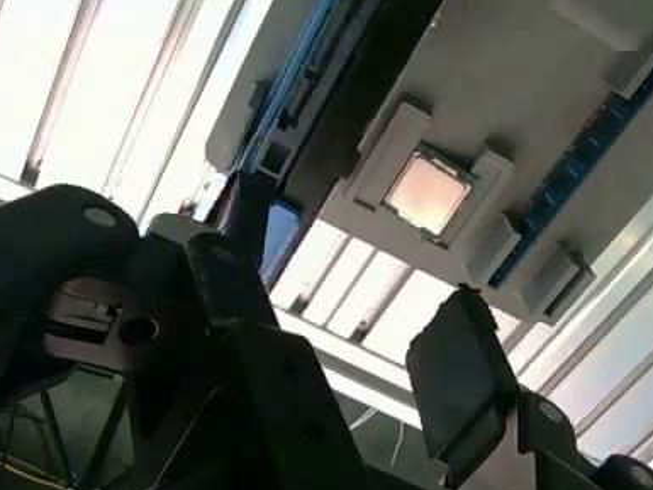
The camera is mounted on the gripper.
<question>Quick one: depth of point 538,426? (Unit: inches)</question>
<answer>4.4 inches</answer>
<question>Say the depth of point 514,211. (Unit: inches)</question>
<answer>13.7 inches</answer>
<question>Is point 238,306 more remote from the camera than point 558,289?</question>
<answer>No</answer>
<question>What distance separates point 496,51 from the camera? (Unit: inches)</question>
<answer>12.3 inches</answer>
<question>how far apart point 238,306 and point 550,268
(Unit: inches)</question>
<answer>11.2 inches</answer>
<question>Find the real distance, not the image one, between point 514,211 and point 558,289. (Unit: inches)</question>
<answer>1.8 inches</answer>
